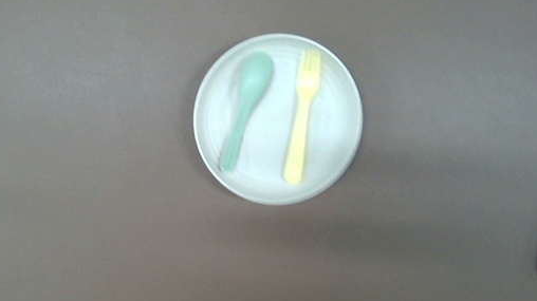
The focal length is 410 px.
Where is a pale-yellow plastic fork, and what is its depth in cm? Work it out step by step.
Location: (309, 77)
Edges: (293, 184), (313, 49)
Size in pixels = √((313 - 293)² + (184 - 49)²) = 136 px
Physical size ≈ 16.3 cm
Depth = focal length × physical size / size in pixels = 410 × 16.3 / 136 = 49.1 cm
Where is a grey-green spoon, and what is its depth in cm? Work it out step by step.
Location: (257, 67)
Edges: (235, 166), (260, 52)
Size in pixels = √((260 - 235)² + (166 - 52)²) = 117 px
Physical size ≈ 13.9 cm
Depth = focal length × physical size / size in pixels = 410 × 13.9 / 117 = 48.7 cm
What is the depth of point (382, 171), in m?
0.517
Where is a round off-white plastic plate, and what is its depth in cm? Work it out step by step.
Location: (334, 130)
Edges: (278, 34), (278, 204)
Size in pixels = 204 - 34 = 170 px
Physical size ≈ 20.4 cm
Depth = focal length × physical size / size in pixels = 410 × 20.4 / 170 = 49.2 cm
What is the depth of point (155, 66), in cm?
50.2
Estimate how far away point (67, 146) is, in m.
0.522
